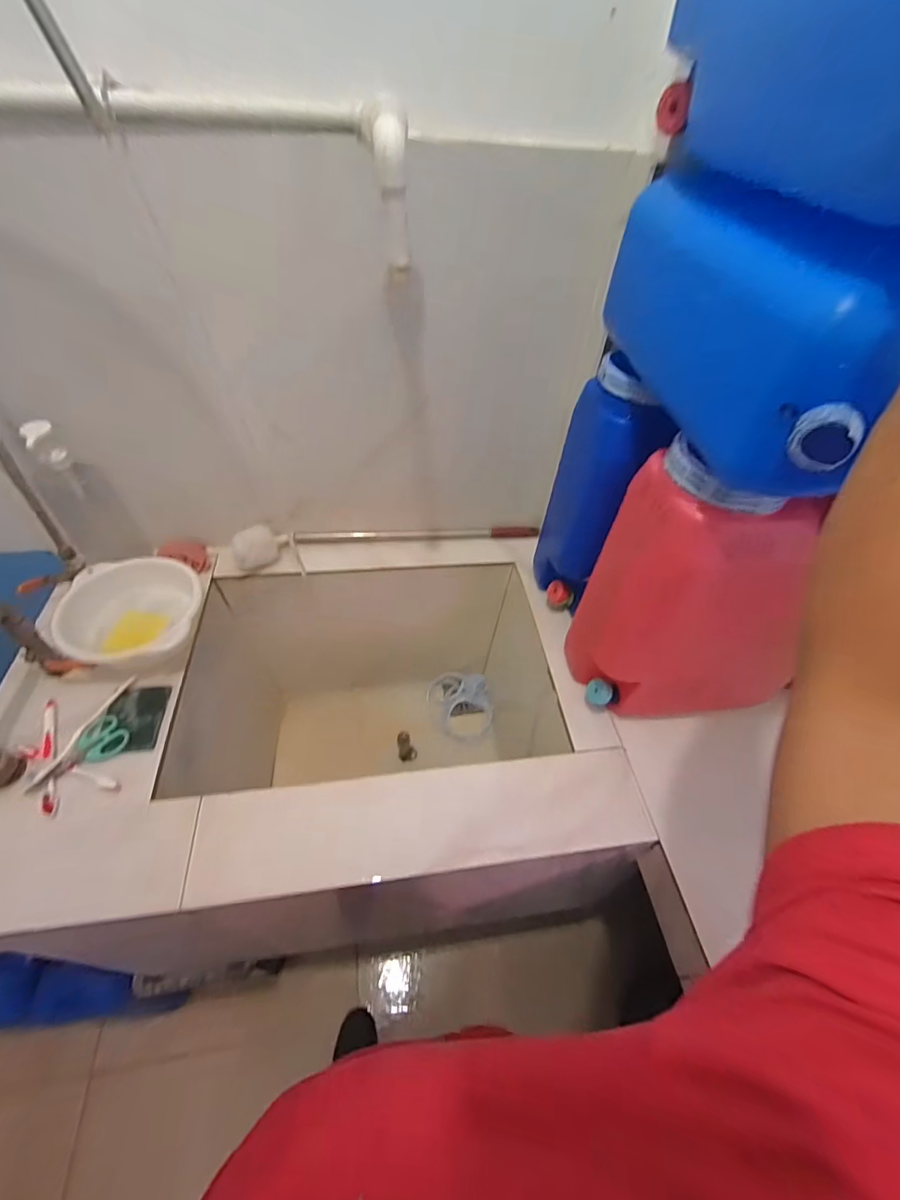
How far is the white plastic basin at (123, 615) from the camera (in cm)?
75.3
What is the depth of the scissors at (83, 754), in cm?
63.1
